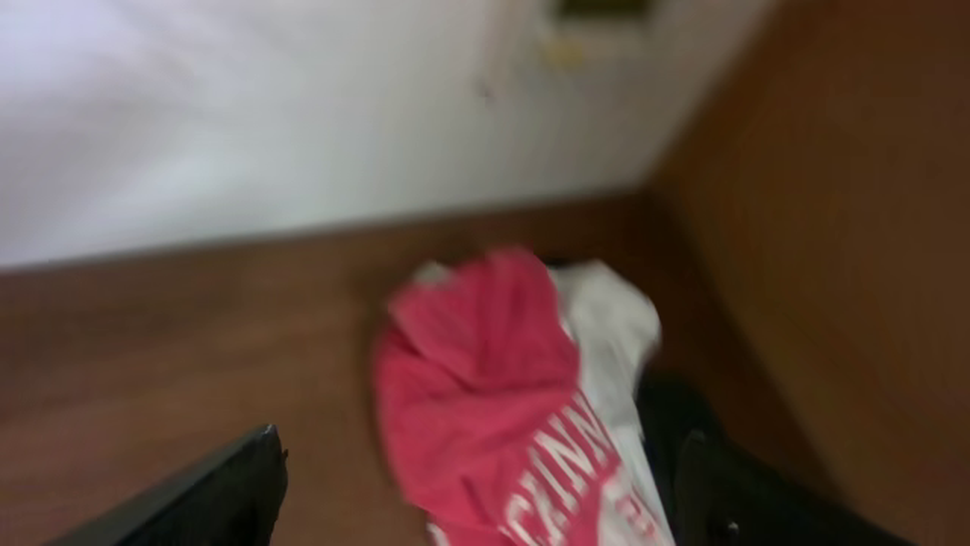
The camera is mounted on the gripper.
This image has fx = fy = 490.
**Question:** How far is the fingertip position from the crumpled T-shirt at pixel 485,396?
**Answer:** 9 inches

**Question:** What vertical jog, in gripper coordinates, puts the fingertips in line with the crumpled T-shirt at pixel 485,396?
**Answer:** down: 5 inches

